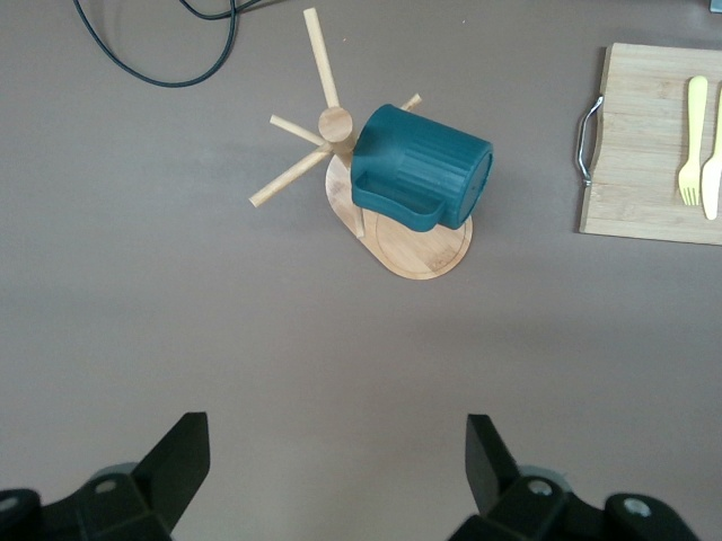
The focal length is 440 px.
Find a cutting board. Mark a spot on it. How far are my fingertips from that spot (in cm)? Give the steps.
Where the fingertips would meet: at (337, 440), depth ≈ 16.4 cm
Cutting board: at (633, 200), depth ≈ 57.0 cm
Ahead = object depth - fingertip depth = 57.0 - 16.4 = 40.6 cm
Right of the fingertips ≈ 36.4 cm
Down from the fingertips ≈ -16.1 cm
Distance = √(ahead² + right² + down²) = √(40.6² + 36.4² + (-16.1)²) = 56.9 cm
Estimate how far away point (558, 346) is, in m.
0.615
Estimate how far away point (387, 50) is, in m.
0.572
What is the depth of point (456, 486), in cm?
64.7
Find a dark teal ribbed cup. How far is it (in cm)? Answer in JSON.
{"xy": [420, 171], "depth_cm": 34.1}
